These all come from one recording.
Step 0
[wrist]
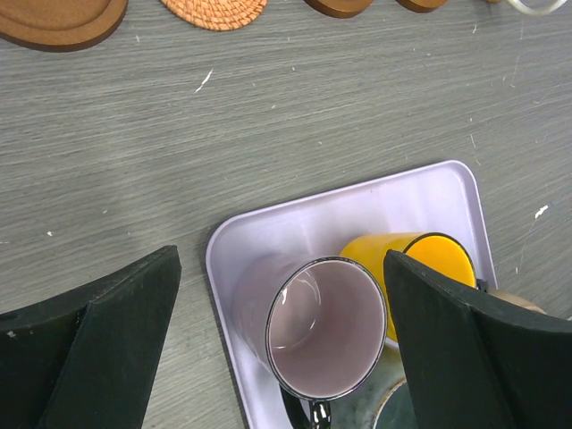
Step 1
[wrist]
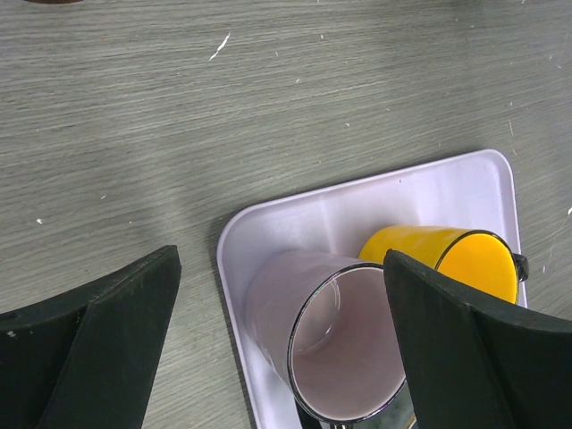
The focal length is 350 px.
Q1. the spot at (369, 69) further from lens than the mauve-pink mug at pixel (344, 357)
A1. Yes.

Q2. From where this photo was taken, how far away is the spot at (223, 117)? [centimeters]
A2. 24.3 cm.

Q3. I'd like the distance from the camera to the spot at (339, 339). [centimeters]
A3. 26.0 cm.

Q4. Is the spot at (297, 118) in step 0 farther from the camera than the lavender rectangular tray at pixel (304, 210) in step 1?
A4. Yes.

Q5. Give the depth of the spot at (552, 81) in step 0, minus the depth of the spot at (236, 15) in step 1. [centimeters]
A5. 23.4 cm.

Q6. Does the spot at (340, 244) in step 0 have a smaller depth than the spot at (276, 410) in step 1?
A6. No.

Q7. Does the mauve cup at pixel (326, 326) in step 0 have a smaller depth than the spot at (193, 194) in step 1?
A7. No.

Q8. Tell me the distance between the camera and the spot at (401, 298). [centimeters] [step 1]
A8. 12.7 cm.

